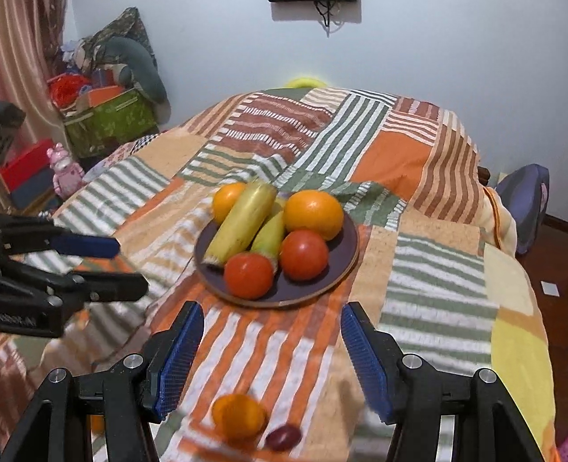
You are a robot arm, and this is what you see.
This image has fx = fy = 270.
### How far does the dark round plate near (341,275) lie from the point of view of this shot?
about 267mm

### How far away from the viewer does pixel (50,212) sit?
about 751mm

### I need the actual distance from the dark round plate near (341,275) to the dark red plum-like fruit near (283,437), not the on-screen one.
about 162mm

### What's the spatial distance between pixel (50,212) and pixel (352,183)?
about 1033mm

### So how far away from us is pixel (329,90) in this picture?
about 602mm

